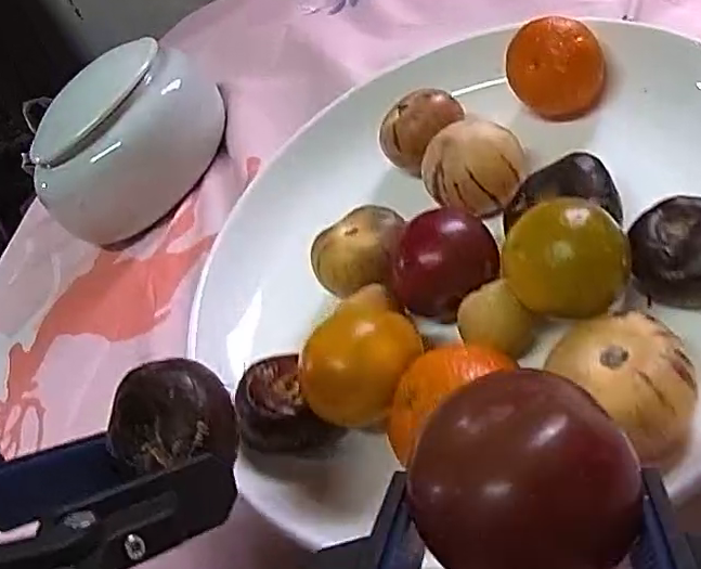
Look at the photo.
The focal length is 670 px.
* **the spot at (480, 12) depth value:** 0.370 meters
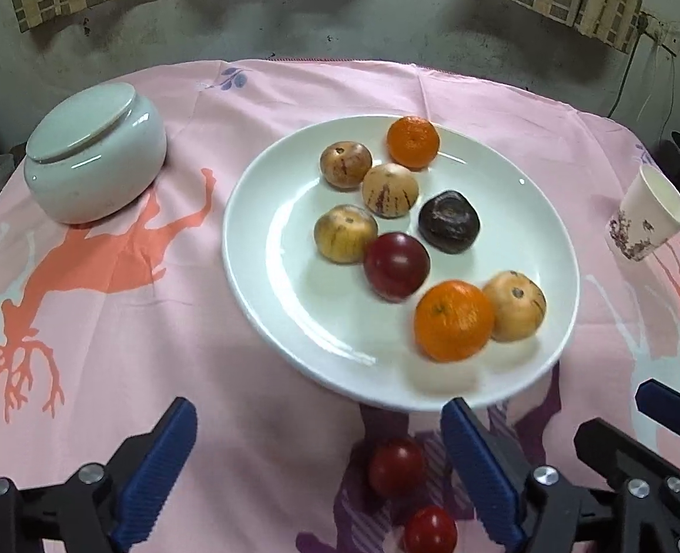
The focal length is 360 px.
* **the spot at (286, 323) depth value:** 0.207 meters
